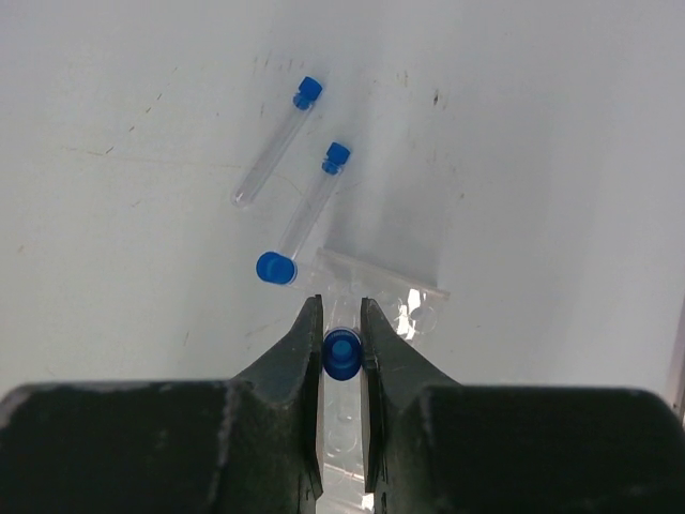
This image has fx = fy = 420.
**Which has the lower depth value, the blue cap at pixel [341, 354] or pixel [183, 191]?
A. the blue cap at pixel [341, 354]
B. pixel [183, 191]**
A

